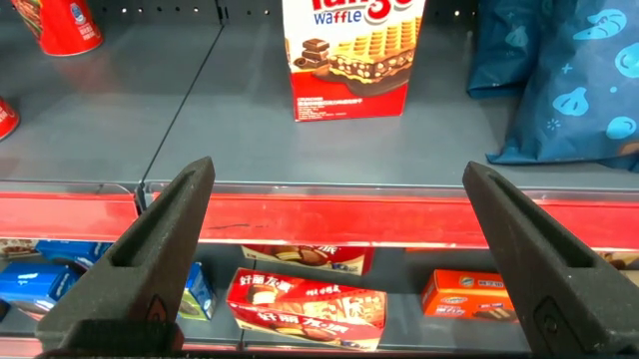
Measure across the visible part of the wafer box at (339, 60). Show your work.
Actual span ≈ 10.0 cm
Edge pixels: (288, 60), (413, 60)
Span in the image = 413 - 288 = 125 px
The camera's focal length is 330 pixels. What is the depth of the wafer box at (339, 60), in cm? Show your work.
Depth = focal length · actual span / span in the image = 330 · 10.0 / 125 = 26.4 cm
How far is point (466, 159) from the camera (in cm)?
26.0
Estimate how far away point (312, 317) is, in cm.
49.0
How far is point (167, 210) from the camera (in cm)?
9.3
